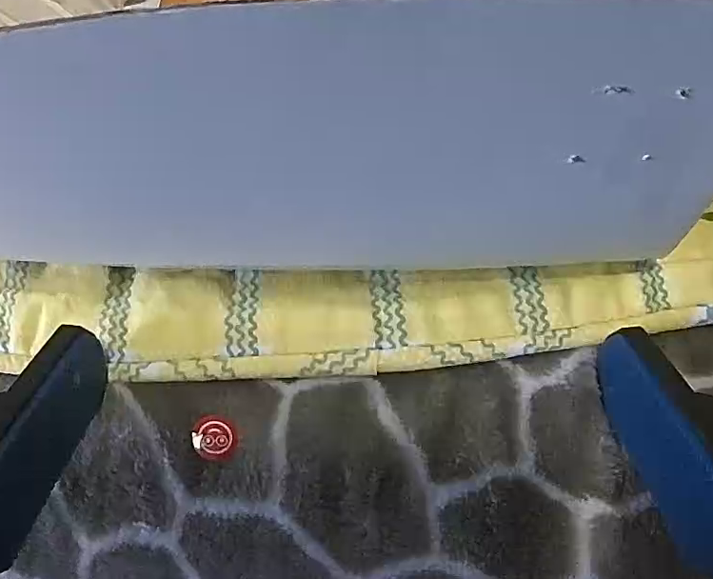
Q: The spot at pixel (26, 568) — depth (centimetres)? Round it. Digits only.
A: 9
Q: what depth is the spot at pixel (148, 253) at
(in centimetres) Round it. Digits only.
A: 10
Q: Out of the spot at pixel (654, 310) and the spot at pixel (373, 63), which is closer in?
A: spot at pixel (373, 63)
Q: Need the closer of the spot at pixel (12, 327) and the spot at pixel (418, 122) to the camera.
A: spot at pixel (418, 122)
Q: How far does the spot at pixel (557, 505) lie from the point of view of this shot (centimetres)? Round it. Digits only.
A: 10
